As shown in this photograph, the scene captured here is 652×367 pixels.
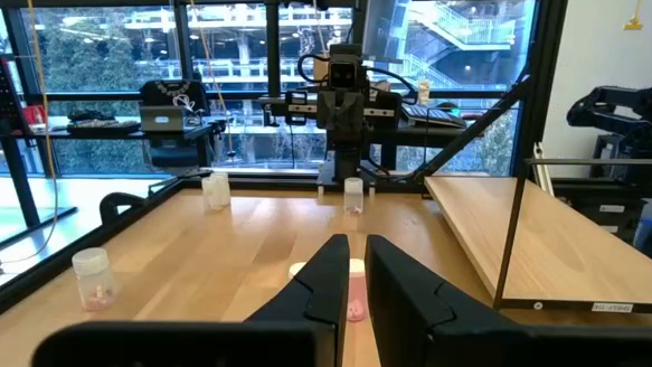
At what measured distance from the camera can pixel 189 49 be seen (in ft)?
9.623

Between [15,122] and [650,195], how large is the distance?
2929mm

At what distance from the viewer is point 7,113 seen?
7.006 feet

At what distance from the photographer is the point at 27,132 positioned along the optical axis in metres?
2.172

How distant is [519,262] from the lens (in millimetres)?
403

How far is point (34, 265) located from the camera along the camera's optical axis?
458mm

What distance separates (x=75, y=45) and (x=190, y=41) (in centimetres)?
98.2

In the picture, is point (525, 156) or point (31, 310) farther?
point (525, 156)

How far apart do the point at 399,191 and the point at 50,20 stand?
350.6 centimetres

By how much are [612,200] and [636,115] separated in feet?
0.691

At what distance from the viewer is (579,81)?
2.410 m

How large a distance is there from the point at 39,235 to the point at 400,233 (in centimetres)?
314.6

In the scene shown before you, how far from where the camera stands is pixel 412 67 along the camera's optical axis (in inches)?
118.69

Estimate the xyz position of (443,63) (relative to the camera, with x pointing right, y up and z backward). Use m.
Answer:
(0.967, 0.990, -2.992)

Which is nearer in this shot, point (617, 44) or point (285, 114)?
point (285, 114)

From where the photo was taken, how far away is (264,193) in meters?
0.778

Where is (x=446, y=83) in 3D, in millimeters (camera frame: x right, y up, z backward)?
(1008, 836, -3032)

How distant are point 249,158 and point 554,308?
2963 millimetres

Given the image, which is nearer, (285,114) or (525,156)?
(285,114)

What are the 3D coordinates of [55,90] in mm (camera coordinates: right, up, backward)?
(-2337, 806, -3101)

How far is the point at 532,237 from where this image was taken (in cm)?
46.5

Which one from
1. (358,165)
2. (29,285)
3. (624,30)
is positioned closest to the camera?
(29,285)

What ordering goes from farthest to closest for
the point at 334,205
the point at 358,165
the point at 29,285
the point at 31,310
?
the point at 358,165 > the point at 334,205 > the point at 29,285 > the point at 31,310
